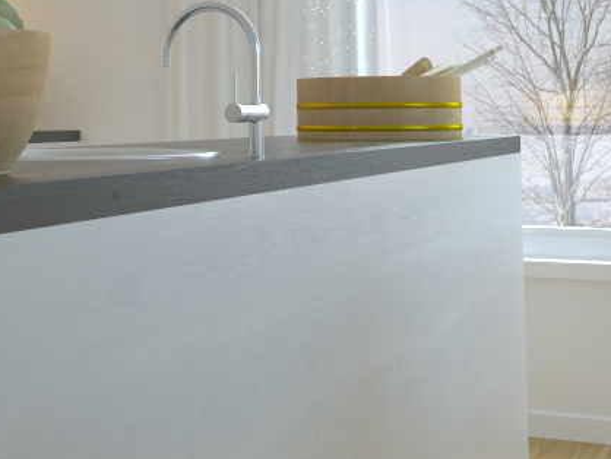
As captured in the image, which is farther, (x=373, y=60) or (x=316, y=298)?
(x=373, y=60)

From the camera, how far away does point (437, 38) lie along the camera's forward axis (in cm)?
435

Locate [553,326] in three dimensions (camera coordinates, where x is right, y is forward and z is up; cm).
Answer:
(76, 422, -29)

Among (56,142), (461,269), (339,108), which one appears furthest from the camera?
(56,142)

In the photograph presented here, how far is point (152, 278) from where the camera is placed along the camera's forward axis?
4.41ft

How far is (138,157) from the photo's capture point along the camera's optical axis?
1686mm

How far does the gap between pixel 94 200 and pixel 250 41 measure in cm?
59

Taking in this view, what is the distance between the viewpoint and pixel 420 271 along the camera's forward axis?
2.32 metres

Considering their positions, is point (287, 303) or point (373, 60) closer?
point (287, 303)

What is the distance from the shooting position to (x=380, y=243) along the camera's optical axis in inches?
82.5

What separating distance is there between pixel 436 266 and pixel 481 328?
387 millimetres

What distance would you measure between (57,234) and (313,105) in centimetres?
178

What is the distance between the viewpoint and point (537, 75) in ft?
13.9

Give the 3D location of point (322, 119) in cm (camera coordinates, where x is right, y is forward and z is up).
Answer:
(4, 289, 24)

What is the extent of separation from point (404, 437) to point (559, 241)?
84.0 inches

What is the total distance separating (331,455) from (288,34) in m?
2.62

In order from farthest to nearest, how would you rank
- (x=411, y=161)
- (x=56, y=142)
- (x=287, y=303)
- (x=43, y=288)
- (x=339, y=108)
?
(x=56, y=142) → (x=339, y=108) → (x=411, y=161) → (x=287, y=303) → (x=43, y=288)

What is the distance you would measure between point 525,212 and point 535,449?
2.39 feet

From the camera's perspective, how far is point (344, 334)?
193cm

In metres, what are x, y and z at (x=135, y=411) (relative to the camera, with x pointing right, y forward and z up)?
(-0.17, 1.32, -0.18)

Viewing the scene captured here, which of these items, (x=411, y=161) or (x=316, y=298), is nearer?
(x=316, y=298)

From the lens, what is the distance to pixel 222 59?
4.41 m

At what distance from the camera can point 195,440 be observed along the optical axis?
1453mm
